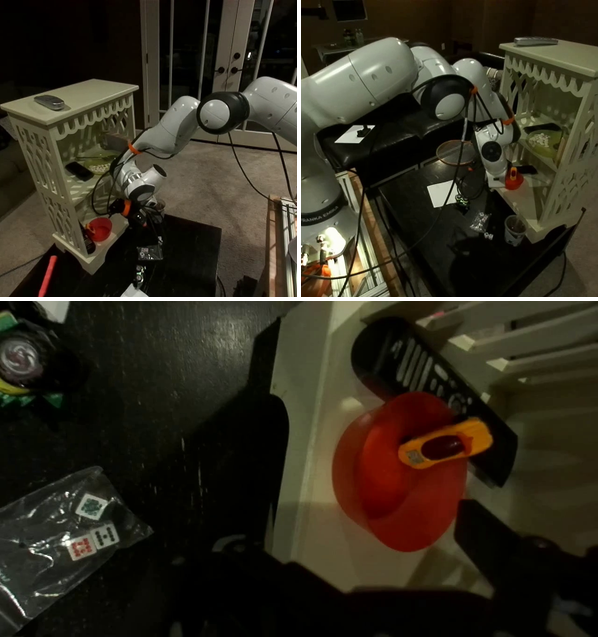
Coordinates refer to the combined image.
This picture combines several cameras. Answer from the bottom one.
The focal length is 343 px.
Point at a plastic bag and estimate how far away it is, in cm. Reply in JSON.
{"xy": [94, 525], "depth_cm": 24.9}
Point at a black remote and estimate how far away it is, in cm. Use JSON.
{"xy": [439, 385], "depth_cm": 28.4}
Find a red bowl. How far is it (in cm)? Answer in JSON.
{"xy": [402, 511], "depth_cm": 30.0}
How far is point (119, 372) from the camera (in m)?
0.261
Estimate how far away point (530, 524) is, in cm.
35.4
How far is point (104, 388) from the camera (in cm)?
25.7
